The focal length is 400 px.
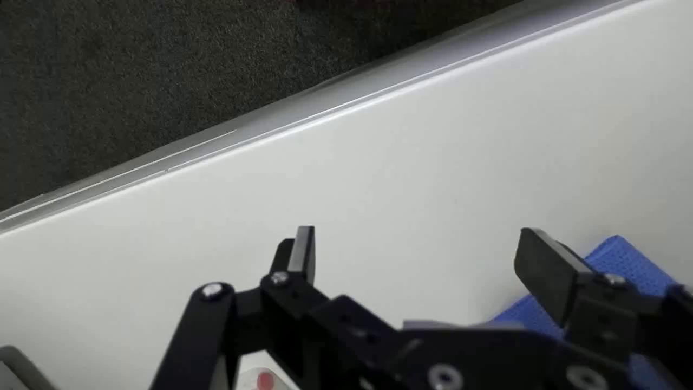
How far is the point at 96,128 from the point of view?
56.62 inches

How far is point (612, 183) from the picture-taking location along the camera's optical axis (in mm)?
270

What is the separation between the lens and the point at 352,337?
8.6 centimetres

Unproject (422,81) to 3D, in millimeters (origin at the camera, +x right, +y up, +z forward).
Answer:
(54, 82, 283)

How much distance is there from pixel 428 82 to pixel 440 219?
0.337 feet

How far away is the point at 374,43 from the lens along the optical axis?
112.2 cm

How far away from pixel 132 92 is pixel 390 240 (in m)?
1.34

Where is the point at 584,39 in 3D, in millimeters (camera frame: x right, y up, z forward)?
(150, 99, 250)

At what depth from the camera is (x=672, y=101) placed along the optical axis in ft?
0.81

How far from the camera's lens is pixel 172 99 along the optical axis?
1.33m

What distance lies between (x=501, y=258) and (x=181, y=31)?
49.62 inches

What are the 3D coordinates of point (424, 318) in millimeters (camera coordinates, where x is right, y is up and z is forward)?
(67, -106, 344)

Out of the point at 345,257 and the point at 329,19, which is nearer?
the point at 345,257

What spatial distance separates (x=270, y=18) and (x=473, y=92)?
1.04 metres

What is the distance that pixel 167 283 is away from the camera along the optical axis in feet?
1.29

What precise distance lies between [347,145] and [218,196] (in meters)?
0.13

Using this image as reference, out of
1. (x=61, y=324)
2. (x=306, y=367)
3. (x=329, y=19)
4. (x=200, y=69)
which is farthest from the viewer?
(x=200, y=69)

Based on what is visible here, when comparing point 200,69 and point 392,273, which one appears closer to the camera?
point 392,273

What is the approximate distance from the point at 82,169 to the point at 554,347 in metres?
1.78

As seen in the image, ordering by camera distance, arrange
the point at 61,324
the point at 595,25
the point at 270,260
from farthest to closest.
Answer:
the point at 61,324 → the point at 270,260 → the point at 595,25

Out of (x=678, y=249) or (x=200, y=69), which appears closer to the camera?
(x=678, y=249)

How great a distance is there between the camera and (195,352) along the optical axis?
0.280 ft

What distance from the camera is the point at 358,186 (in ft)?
1.03
